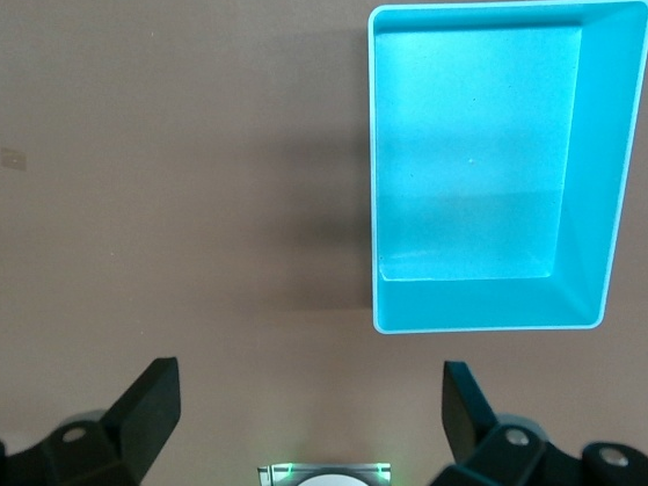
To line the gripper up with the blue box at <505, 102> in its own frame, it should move 19.5 centimeters to the right and 13.9 centimeters up.
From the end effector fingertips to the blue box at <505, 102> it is 42.7 centimeters.
